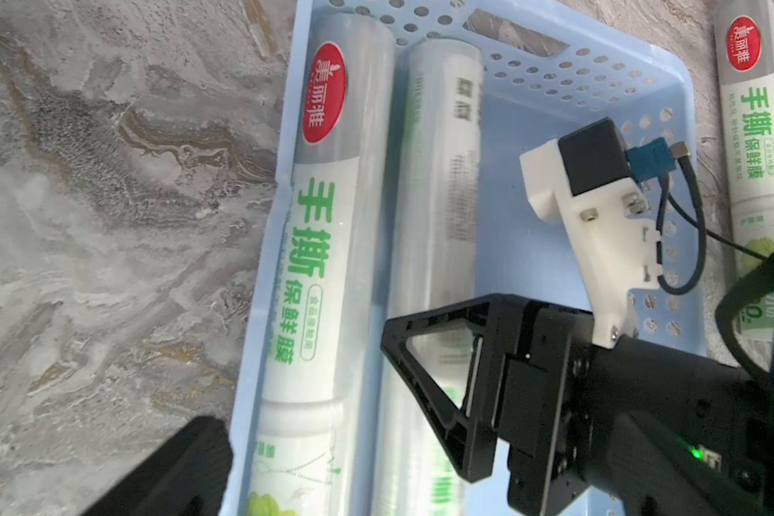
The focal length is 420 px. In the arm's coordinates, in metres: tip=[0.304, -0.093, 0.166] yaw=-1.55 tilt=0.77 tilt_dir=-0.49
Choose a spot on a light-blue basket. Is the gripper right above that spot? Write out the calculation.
Light-blue basket: pixel (600, 75)
Spot straight below the gripper: (323, 368)
Gap right in the picture ~ 0.174 m
Gap up in the picture ~ 0.161 m
Picture right, in the arm's axes = (cos(yaw), sin(yaw)) = (cos(-1.55), sin(-1.55)) = (0.021, -1.000)
Picture up, in the arm's axes = (-sin(yaw), cos(yaw)) = (1.000, 0.021)
Move = gap right * picture right + gap up * picture up = 0.174 * (0.021, -1.000) + 0.161 * (1.000, 0.021) = (0.165, -0.171) m
New position = tip + move = (0.304, -0.093) + (0.165, -0.171) = (0.469, -0.264) m
Length of the move = sqrt(0.165**2 + (-0.171)**2) = 0.238 m
Lined up (within 0.02 m)? 0.238 >= 0.02, so no
